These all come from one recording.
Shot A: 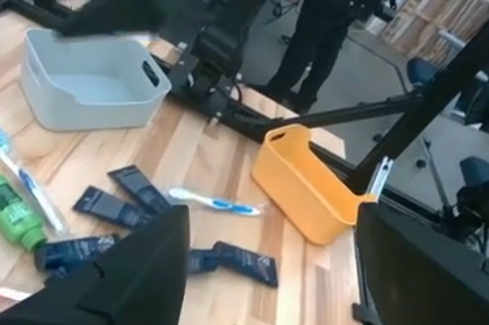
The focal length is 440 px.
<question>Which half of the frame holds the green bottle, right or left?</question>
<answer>Left.</answer>
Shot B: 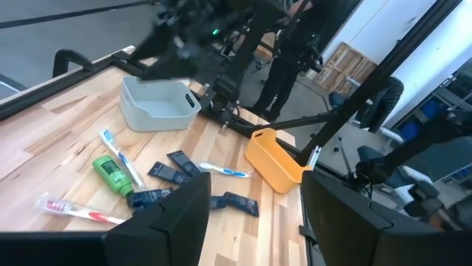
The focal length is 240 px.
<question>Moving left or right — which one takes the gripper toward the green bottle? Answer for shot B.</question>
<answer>Left.</answer>
